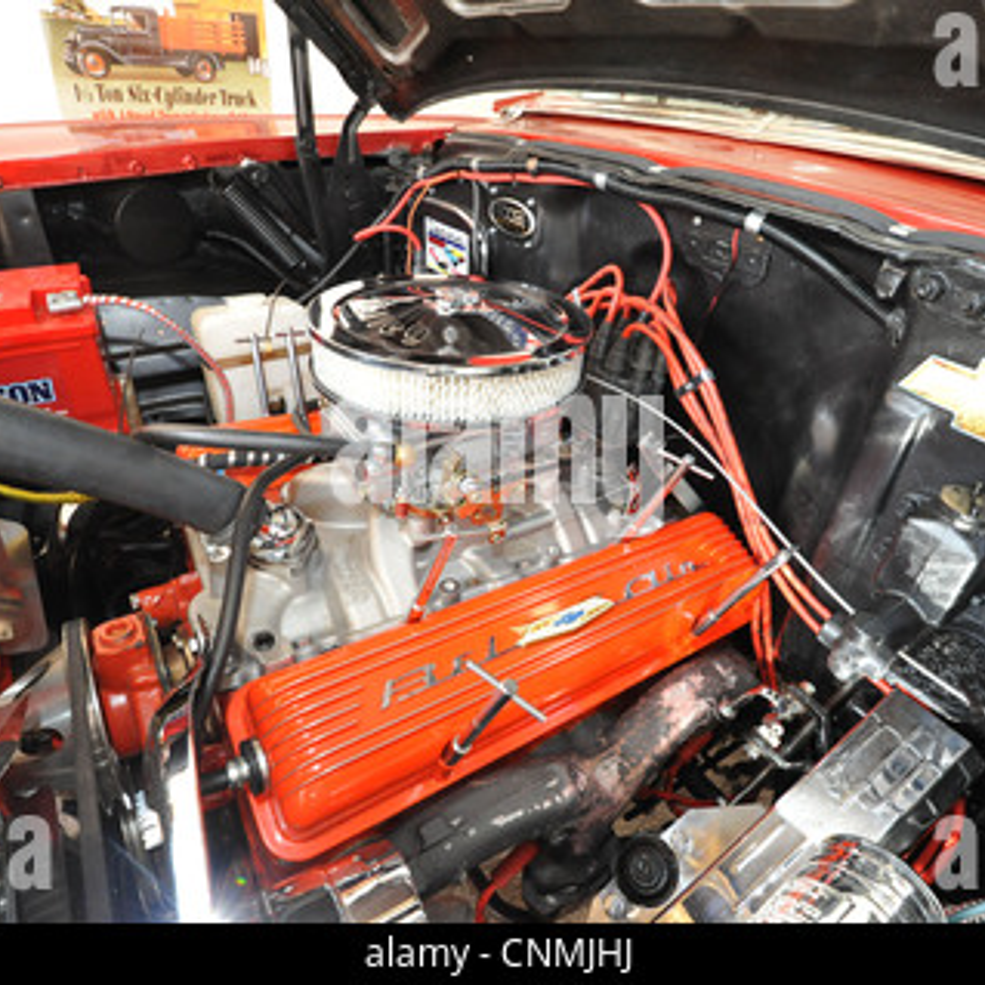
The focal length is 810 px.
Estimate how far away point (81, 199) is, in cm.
101.8
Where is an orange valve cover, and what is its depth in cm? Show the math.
Pixel: (436, 699)
Opposite edges: (245, 792), (745, 551)
Span in the image = sqrt((745 - 245)^2 + (792 - 551)^2) = 555 px
Actual span ≈ 42.7 cm
Depth = focal length * actual span / span in the image = 810 * 42.7 / 555 = 62.3 cm
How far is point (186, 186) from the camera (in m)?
1.086
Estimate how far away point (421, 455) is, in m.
0.704
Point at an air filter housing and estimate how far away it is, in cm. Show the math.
Pixel: (446, 350)
Opposite edges: (313, 347), (585, 350)
Span in the image = sqrt((585 - 313)^2 + (350 - 347)^2) = 272 px
Actual span ≈ 21.9 cm
Depth = focal length * actual span / span in the image = 810 * 21.9 / 272 = 65.2 cm
